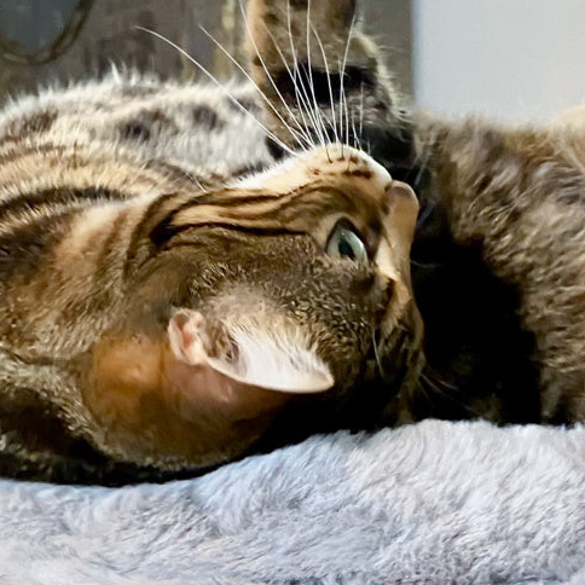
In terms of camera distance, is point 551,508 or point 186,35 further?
point 186,35

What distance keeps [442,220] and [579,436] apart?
331mm

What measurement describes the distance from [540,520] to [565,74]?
239 centimetres

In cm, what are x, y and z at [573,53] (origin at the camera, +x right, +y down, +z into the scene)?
(58, -49, 294)

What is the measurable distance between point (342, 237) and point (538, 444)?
0.18m

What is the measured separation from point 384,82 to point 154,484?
20.5 inches

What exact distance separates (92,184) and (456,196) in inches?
11.0

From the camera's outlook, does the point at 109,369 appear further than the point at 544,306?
No

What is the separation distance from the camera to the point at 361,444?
2.34 feet

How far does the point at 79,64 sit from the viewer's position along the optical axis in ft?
9.33

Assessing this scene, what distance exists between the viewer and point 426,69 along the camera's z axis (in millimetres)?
3054

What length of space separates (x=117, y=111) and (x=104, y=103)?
42mm

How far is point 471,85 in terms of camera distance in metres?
3.01

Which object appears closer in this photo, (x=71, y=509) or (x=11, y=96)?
(x=71, y=509)

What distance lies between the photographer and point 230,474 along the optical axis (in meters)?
0.71

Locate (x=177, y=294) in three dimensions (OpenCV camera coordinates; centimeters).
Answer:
(-6, 0, 74)

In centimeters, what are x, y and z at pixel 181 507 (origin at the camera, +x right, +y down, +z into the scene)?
(-6, 11, 71)

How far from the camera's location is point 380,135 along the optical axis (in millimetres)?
1092

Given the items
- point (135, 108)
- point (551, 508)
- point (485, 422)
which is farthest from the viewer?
point (135, 108)

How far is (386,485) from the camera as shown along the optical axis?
0.69 metres

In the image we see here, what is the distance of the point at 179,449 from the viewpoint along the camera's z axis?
74cm

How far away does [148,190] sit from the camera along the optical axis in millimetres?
976

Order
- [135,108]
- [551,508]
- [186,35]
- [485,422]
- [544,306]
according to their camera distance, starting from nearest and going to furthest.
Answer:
[551,508] → [485,422] → [544,306] → [135,108] → [186,35]
